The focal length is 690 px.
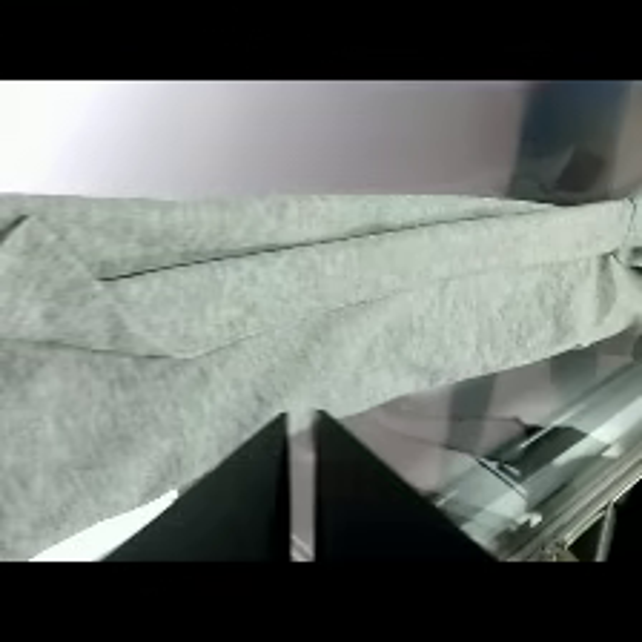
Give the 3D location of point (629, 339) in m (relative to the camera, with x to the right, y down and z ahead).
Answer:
(0.312, 0.007, 0.650)

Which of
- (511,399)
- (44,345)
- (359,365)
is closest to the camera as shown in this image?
(44,345)

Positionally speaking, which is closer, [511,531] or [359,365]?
[359,365]

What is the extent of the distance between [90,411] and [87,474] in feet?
0.09

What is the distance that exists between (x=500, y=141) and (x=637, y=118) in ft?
0.53

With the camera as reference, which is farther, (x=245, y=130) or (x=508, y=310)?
(x=508, y=310)

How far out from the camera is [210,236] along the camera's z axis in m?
0.29

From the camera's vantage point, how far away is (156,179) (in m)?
0.27

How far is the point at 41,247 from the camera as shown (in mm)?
233

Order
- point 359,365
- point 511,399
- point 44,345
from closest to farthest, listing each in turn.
1. point 44,345
2. point 359,365
3. point 511,399

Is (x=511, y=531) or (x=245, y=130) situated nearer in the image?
(x=245, y=130)

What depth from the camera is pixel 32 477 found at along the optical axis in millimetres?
268

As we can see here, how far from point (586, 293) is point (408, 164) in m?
0.20

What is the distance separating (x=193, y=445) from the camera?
30.8 centimetres

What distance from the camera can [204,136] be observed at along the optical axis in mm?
275

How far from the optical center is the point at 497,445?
22.51 inches

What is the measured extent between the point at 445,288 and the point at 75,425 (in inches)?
8.81

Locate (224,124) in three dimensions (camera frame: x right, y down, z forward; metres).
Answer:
(-0.030, -0.084, 0.279)

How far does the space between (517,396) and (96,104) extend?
1.382 feet

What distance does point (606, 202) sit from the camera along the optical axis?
18.64 inches

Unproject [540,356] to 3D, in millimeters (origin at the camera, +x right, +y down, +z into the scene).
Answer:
(160, 16, 456)

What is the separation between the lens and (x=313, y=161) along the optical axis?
0.32 m

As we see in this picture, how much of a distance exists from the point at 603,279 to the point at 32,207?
16.02 inches
